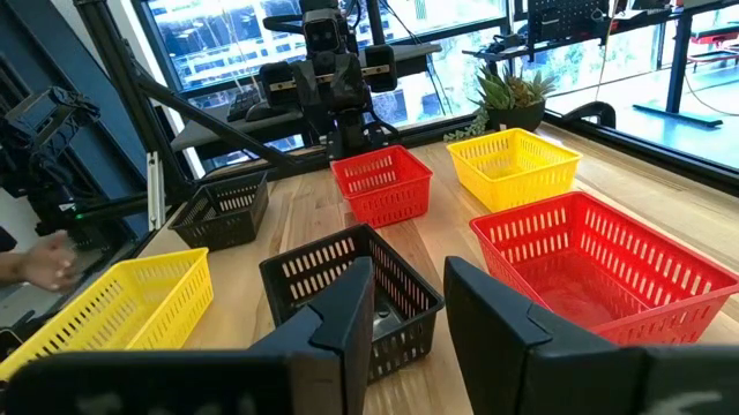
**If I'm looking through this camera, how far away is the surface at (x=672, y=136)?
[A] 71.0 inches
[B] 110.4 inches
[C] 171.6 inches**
B

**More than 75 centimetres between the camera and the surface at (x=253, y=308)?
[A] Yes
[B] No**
B

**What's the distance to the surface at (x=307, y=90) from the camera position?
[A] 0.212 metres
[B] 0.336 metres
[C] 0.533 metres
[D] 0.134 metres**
C

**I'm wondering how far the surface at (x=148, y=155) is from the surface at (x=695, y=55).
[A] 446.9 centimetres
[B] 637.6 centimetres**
A

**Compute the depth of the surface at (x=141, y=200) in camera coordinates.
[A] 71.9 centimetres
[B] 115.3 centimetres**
A

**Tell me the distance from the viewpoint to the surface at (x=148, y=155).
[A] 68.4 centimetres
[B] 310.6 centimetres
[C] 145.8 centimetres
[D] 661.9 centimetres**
A

